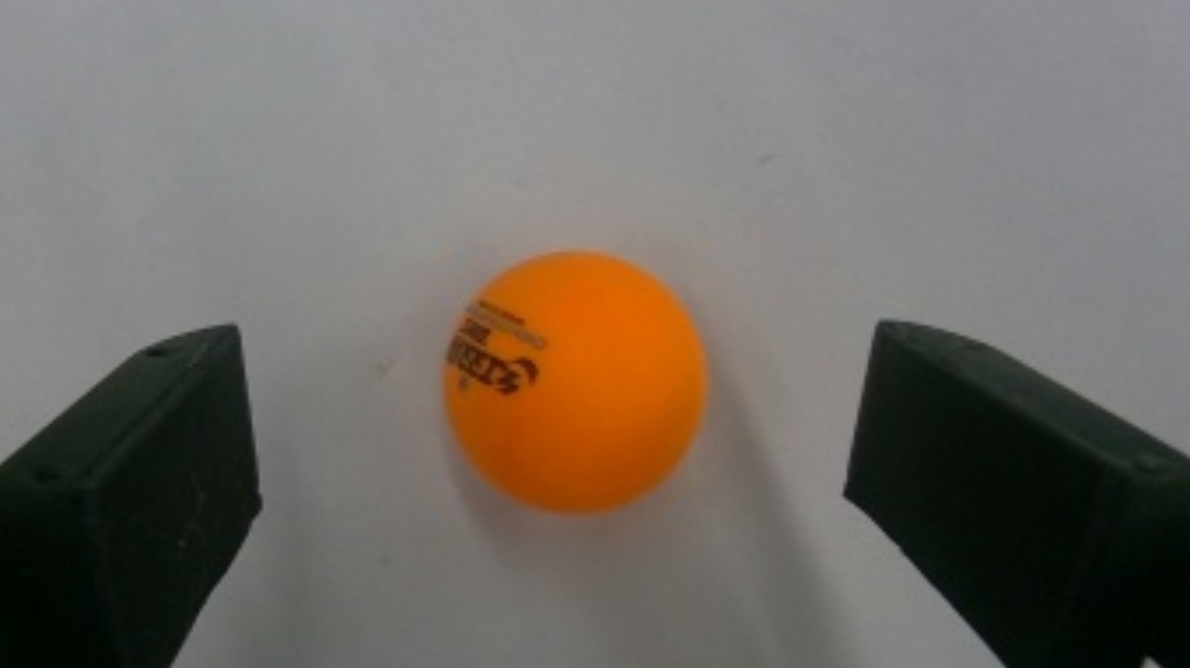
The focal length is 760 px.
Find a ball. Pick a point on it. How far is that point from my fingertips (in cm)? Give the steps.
Where the fingertips would meet: at (559, 425), depth ~ 11.2 cm
Ball: at (575, 382), depth ~ 10.1 cm
Forward = object depth - fingertip depth = 10.1 - 11.2 = -1.1 cm
Right of the fingertips ~ 0.1 cm
Down from the fingertips ~ -0.6 cm
Distance = sqrt(forward**2 + right**2 + down**2) = sqrt((-1.1)**2 + 0.1**2 + (-0.6)**2) = 1.3 cm
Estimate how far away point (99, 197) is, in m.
0.15
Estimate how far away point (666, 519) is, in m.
0.14
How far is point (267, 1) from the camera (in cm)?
15.1
